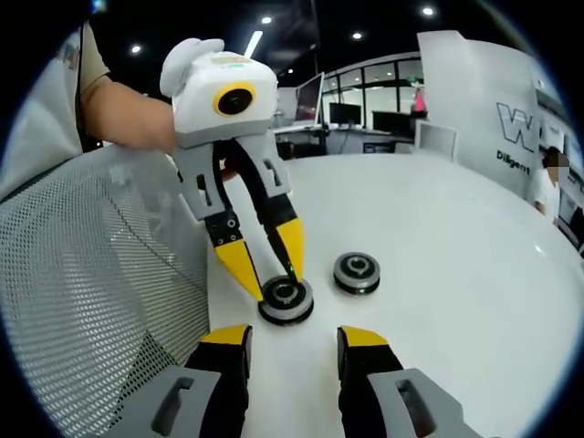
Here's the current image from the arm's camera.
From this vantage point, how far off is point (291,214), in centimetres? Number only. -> 14.3
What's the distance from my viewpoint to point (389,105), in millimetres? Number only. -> 2471
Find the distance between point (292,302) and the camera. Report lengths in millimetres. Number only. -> 134
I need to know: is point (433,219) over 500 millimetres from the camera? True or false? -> false
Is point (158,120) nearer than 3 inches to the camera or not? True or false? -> false
